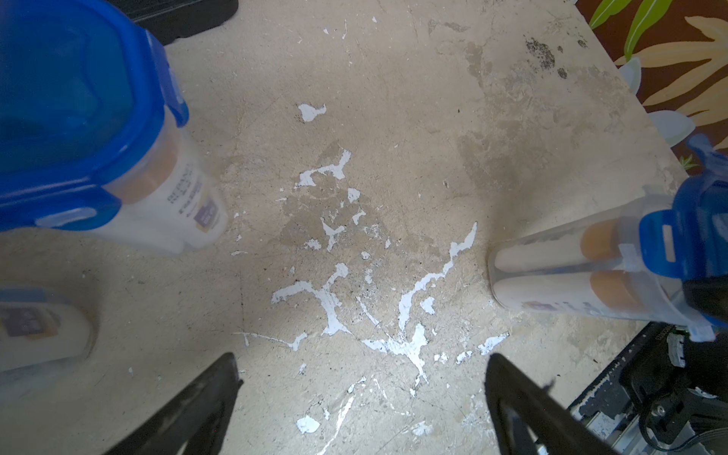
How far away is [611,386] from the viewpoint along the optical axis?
0.922 ft

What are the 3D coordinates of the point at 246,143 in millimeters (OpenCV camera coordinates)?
(-113, -75, 251)

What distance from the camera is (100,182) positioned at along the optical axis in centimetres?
8.8

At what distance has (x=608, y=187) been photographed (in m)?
0.361

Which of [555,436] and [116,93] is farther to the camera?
[116,93]

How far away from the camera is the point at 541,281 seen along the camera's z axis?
0.709ft

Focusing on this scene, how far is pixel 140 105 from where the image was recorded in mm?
94

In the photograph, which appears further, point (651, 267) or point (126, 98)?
point (651, 267)

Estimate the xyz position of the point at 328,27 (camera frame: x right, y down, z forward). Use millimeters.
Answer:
(-40, -226, 311)

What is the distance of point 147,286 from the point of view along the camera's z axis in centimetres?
20.2

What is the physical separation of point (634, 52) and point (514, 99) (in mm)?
333

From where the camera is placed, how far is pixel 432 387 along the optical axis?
0.235m

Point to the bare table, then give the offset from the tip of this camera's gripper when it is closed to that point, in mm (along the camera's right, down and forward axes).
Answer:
(393, 118), offset (37, -167, 205)

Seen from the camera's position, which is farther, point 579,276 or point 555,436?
point 579,276

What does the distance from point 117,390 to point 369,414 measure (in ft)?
0.620

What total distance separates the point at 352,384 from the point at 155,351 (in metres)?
0.156

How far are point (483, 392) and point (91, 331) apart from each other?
0.328m

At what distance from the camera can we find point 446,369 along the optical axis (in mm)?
242
